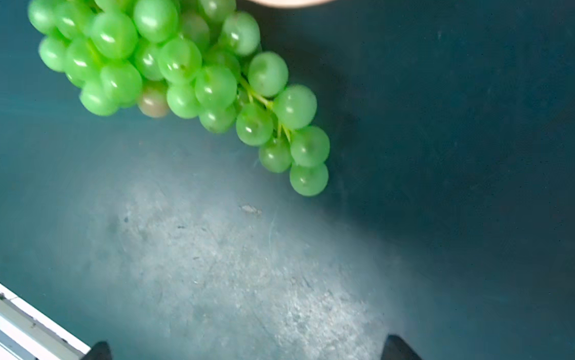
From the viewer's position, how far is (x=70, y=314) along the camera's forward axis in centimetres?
20.9

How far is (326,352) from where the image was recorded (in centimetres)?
19.4

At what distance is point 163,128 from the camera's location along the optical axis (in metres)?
0.195

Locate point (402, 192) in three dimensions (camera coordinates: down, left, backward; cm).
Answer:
(0.6, -5.6, -18.5)

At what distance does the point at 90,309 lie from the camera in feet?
0.678

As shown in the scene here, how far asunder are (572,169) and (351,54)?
0.364ft

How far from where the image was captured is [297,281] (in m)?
0.193

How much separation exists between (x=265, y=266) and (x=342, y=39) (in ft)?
0.394

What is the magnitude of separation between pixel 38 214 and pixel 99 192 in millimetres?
50

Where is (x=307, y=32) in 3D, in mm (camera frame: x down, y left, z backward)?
(-73, -9, -184)

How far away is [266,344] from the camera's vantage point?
0.197 meters

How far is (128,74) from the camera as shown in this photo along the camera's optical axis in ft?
0.463

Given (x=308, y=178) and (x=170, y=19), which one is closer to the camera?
(x=170, y=19)

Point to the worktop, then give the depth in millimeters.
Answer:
[277, 261], 193 millimeters

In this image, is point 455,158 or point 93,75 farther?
point 455,158

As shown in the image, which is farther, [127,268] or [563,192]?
[127,268]

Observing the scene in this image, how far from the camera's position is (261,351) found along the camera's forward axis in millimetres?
197

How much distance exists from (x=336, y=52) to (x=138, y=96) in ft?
0.337
